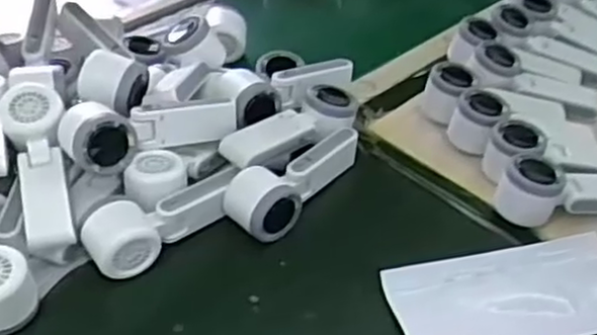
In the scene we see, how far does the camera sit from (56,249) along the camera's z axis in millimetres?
666

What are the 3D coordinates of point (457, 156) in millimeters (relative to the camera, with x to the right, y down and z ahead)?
(174, -12, 798)

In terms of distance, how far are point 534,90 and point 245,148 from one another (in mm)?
360

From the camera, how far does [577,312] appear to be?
2.133ft

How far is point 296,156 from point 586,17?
1.591 feet

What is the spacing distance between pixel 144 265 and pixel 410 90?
383 millimetres

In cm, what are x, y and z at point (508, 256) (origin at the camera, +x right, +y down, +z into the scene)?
(20.2, 8.6, 69.9)

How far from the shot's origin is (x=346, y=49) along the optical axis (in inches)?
47.46

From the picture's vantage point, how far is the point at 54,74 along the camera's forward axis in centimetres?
77.2

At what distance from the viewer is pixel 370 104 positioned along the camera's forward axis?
0.869 metres

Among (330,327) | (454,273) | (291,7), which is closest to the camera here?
(330,327)

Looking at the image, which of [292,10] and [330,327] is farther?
[292,10]

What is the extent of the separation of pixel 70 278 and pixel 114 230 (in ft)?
0.224

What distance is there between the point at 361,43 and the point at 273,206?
1.918 ft

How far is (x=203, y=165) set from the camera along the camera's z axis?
74.0 cm

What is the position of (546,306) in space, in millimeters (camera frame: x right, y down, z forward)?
(228, 127, 664)

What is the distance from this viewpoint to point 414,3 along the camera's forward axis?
115.2cm

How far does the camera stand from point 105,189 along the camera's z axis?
2.363ft

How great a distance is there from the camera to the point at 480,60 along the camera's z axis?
2.807 feet

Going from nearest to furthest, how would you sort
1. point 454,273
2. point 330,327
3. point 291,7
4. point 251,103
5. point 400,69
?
1. point 330,327
2. point 454,273
3. point 251,103
4. point 400,69
5. point 291,7

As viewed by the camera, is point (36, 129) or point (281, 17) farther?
point (281, 17)

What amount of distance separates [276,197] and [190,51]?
0.236 m

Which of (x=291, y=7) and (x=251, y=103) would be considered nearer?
(x=251, y=103)
